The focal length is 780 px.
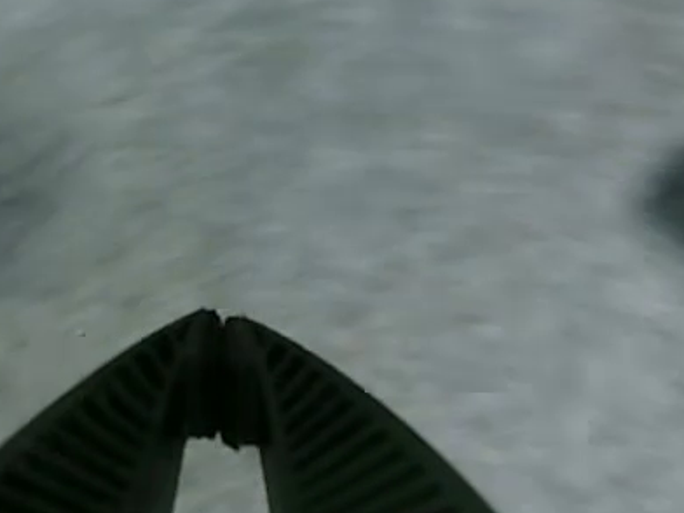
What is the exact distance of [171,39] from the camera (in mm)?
198

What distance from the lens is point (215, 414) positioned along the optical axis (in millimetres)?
122

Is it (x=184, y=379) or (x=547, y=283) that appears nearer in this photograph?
(x=184, y=379)

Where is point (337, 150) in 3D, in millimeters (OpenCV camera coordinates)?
(-1, -28, 206)

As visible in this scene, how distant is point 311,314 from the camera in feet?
0.720

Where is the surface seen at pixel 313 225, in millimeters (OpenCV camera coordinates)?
(-8, -8, 212)

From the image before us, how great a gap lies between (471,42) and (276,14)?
0.165ft

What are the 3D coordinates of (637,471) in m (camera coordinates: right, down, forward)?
(0.084, 0.061, 0.233)

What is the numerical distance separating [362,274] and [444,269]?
0.073 feet

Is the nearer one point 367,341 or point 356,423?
point 356,423

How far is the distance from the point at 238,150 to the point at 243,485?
0.325ft

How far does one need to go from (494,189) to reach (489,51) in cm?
3.6

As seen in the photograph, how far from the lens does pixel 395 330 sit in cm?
22.1

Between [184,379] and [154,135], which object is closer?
[184,379]

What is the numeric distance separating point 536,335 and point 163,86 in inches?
4.79

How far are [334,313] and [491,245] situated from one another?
4.7 cm

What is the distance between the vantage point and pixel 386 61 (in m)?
0.199

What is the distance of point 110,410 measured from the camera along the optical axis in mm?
103

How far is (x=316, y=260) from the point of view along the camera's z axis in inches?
8.46

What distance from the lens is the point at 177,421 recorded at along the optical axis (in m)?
0.110

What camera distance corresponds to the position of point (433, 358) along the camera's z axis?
0.731ft
